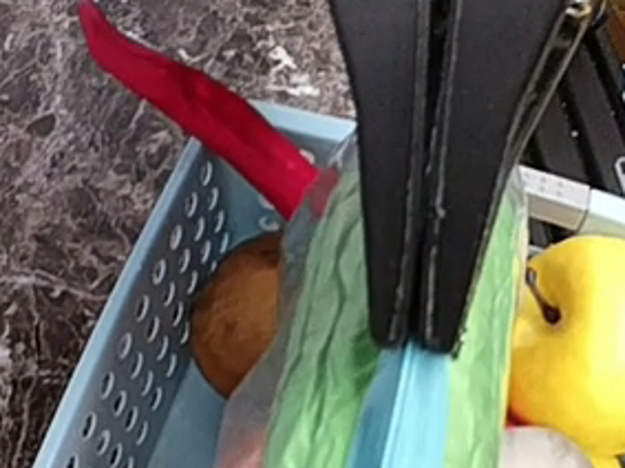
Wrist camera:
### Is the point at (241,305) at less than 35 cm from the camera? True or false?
True

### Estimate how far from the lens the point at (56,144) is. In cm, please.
~38.2 cm

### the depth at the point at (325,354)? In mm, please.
~115 mm

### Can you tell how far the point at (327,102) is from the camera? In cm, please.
~39.6 cm

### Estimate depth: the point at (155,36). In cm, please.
~42.5 cm

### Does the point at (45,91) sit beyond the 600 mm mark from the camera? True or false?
False

